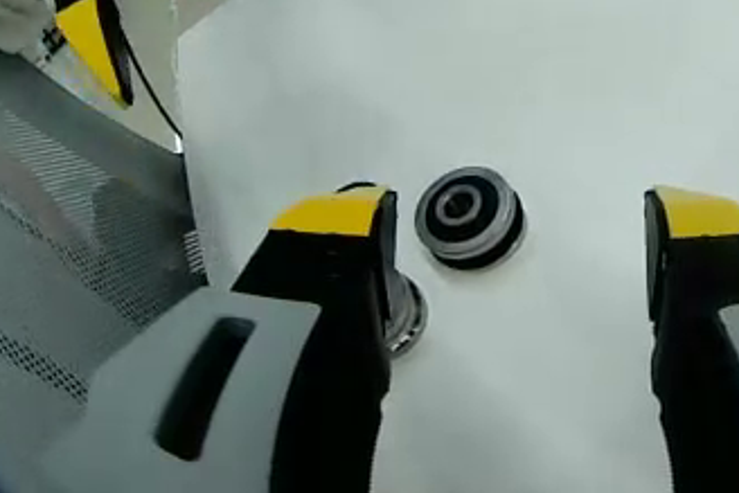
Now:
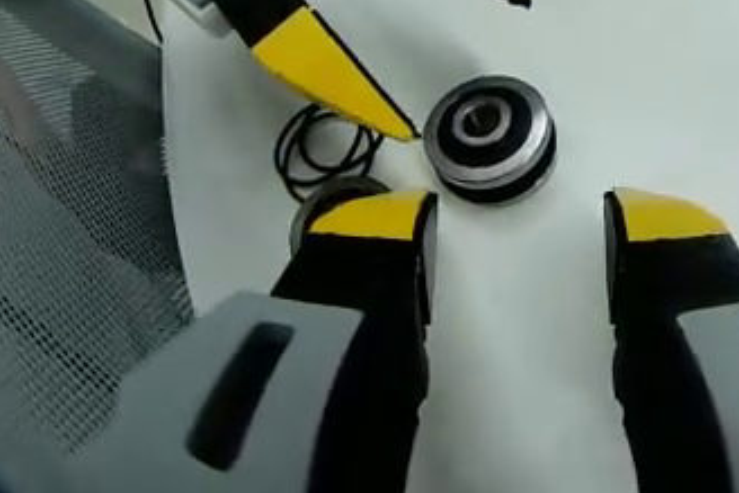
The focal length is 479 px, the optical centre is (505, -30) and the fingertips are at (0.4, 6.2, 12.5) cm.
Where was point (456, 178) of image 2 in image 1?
[440, 251]
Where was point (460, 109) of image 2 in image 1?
[441, 197]
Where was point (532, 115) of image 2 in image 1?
[499, 197]
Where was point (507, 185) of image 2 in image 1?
[483, 254]
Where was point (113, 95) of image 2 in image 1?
[135, 198]
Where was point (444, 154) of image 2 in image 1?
[430, 232]
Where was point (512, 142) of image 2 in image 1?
[484, 220]
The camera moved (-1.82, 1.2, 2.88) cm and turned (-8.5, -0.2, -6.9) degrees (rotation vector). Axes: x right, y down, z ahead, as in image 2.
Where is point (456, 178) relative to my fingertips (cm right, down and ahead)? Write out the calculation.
In image 1: (440, 251)
Lens distortion: too large to triangulate
Depth ≈ 13.3 cm
Right of the camera ≈ -1.5 cm
Down from the camera ≈ 6.2 cm
Offset = (right, down, depth) - fingertips = (-1.5, 6.2, 13.3) - (0.4, 6.2, 12.5) = (-1.9, 0.0, 0.8) cm
Would closing now pinch that exact spot? maybe
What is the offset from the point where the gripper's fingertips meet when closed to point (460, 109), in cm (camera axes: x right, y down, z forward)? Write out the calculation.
In image 1: (441, 197)
Lens distortion: too large to triangulate
Depth ≈ 15.0 cm
Right of the camera = (x - centre x) * depth / focal length = (460 - 505) * 15.0 / 479 = -1.4 cm
Down from the camera = (y - centre y) * depth / focal length = (109 - (-30)) * 15.0 / 479 = 4.4 cm
Offset = (right, down, depth) - fingertips = (-1.4, 4.4, 15.0) - (0.4, 6.2, 12.5) = (-1.8, -1.8, 2.5) cm
Would closing now pinch that exact spot? no
